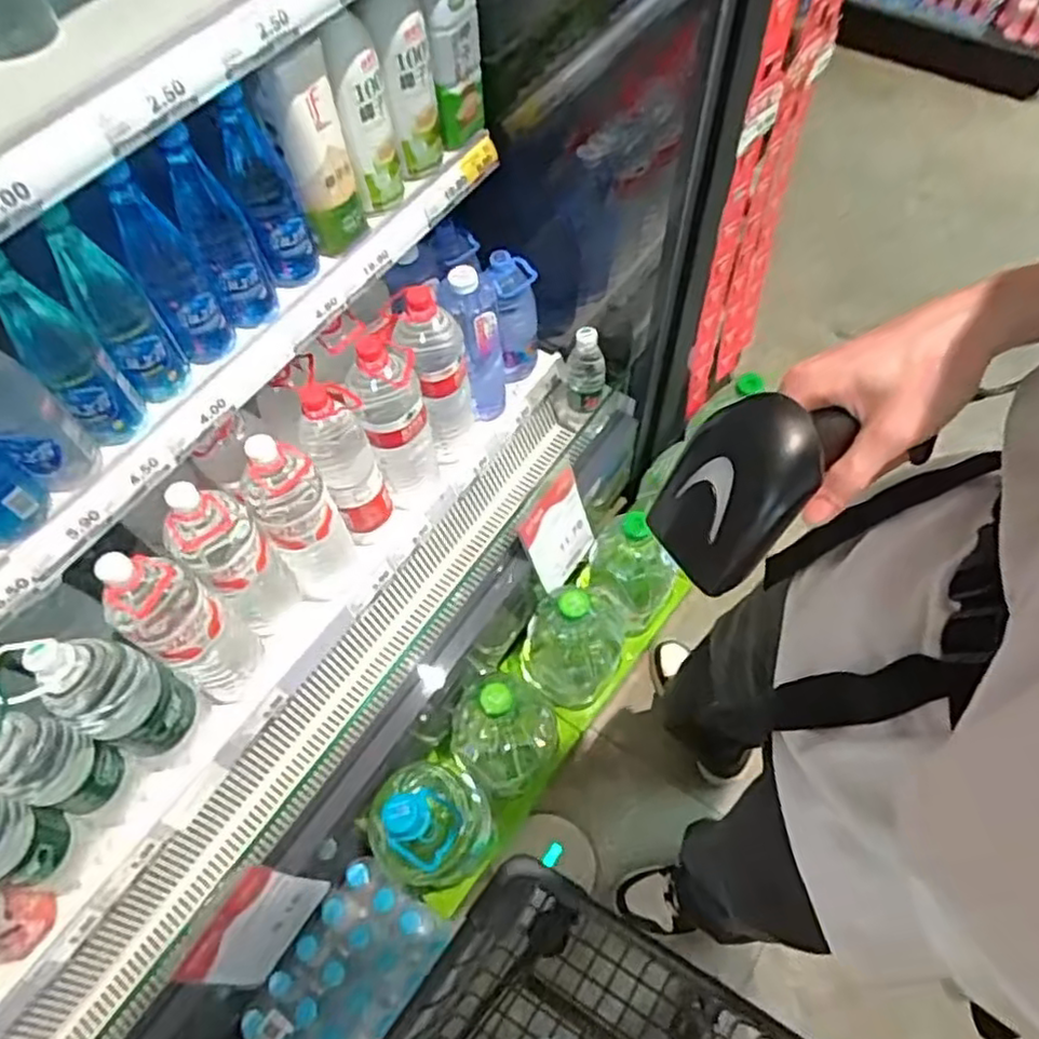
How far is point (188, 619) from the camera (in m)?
0.848
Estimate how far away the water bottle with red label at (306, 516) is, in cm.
95.7
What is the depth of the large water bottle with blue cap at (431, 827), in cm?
109.0
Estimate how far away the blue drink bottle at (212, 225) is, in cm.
74.1
